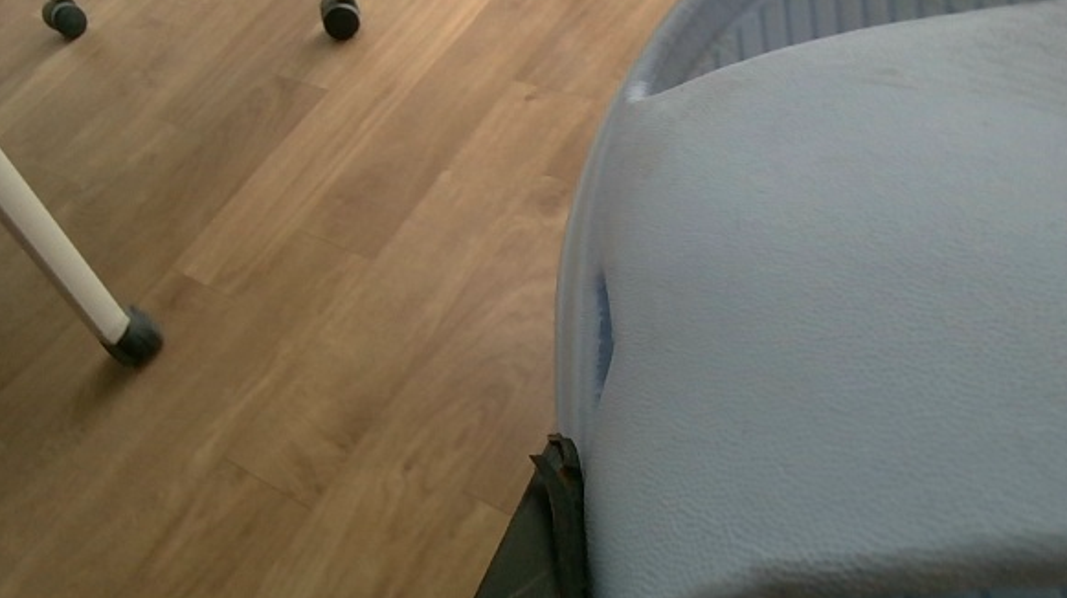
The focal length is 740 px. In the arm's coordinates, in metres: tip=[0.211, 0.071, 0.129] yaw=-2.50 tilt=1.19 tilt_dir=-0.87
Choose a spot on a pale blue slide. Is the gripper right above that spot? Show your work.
Pale blue slide: at (853, 310)
Spot straight below the gripper: (584, 456)
Error right in the picture ~ 0.026 m
Error up in the picture ~ -0.006 m (measured parallel to the ground, though from here the point appears above the landing spot)
Picture right, in the arm's axes = (cos(yaw), sin(yaw)) = (cos(-2.50), sin(-2.50)) = (-0.801, -0.598)
Picture up, in the arm's axes = (-sin(yaw), cos(yaw)) = (0.598, -0.801)
Move = error right * picture right + error up * picture up = 0.026 * (-0.801, -0.598) + (-0.006) * (0.598, -0.801) = (-0.024, -0.011) m
Goal = tip + move = (0.211, 0.071) + (-0.024, -0.011) = (0.187, 0.060) m
Length of the move = sqrt((-0.024)**2 + (-0.011)**2) = 0.026 m
Lined up (within 0.02 m)? 0.026 >= 0.02, so no
